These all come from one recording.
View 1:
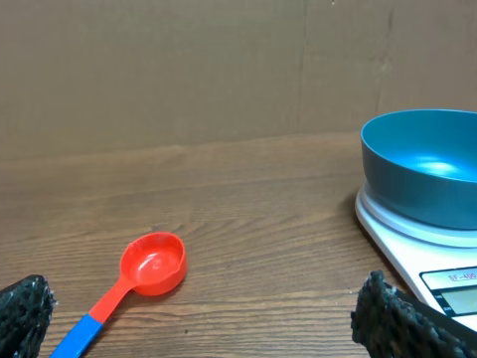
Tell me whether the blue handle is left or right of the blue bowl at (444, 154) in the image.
left
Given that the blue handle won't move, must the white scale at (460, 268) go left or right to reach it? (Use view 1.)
left
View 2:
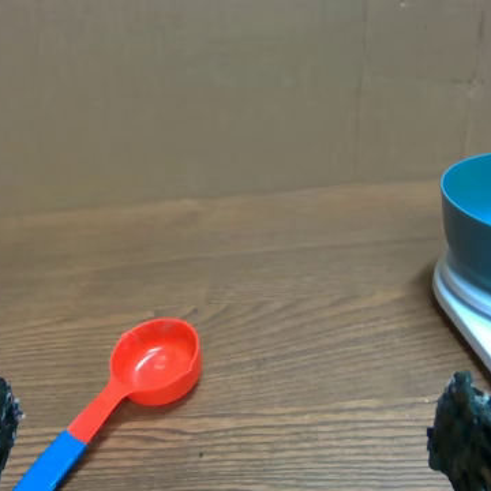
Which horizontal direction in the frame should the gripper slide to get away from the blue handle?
right
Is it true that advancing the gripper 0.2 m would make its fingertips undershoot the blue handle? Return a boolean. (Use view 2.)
false
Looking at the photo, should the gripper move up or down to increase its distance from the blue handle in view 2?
up
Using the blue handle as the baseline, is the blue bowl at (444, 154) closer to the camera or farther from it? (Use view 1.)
farther
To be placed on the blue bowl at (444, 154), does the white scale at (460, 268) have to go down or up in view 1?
up
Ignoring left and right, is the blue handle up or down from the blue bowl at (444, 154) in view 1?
down
